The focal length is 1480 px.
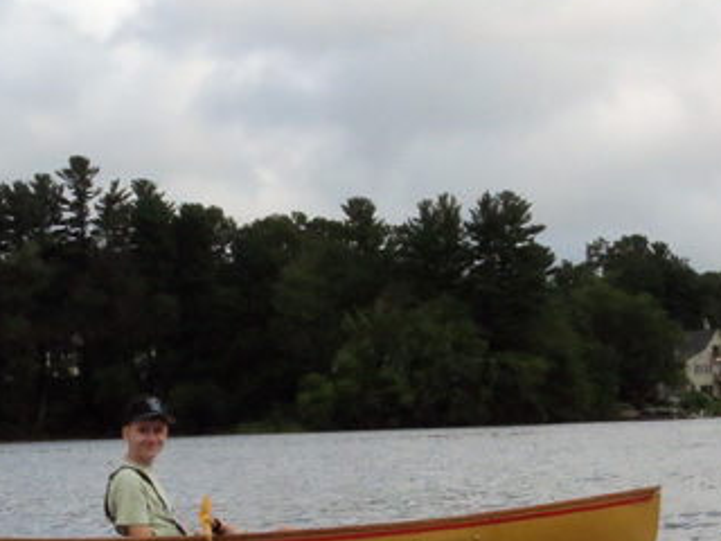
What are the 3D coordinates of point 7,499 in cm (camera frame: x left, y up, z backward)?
(788, -512, -3254)

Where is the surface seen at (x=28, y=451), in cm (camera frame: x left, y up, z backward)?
(1602, -875, -7034)

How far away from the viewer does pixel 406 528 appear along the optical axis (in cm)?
1362

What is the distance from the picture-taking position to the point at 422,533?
13.7m

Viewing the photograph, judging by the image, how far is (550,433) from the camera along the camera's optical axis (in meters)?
70.8

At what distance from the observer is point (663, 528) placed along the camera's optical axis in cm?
1953

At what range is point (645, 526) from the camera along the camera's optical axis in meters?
14.3

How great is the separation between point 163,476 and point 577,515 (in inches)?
1192

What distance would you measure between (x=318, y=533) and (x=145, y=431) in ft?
6.24

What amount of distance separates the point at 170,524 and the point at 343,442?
51.9 metres

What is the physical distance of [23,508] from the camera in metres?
29.2

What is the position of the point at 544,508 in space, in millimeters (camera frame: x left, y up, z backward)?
(-1700, -2211, -13846)

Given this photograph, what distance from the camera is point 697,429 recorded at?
251ft

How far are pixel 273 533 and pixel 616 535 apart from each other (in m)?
3.31

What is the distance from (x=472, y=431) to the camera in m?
77.5

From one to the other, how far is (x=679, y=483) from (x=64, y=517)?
40.6 ft

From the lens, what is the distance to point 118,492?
43.9 feet
